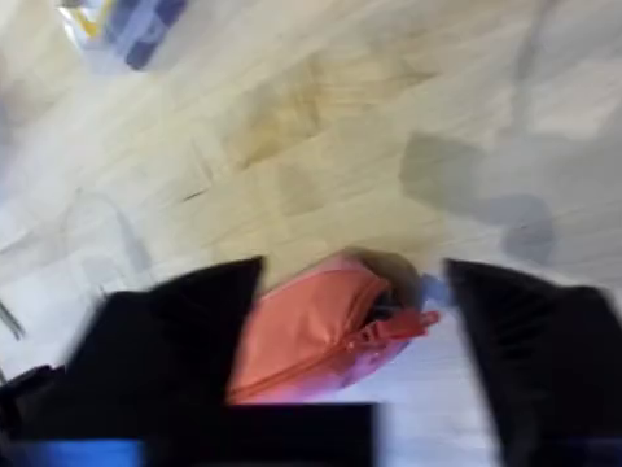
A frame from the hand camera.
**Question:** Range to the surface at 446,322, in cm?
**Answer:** That's 30.1 cm.

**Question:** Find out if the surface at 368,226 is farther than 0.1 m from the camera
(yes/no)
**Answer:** Yes

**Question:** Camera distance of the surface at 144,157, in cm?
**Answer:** Its depth is about 43.1 cm.

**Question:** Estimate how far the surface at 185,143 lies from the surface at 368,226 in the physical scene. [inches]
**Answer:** About 6.8 in, straight-line.

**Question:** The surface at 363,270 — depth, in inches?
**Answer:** 11.2 in or so.

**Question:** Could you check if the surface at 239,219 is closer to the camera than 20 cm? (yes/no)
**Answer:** No

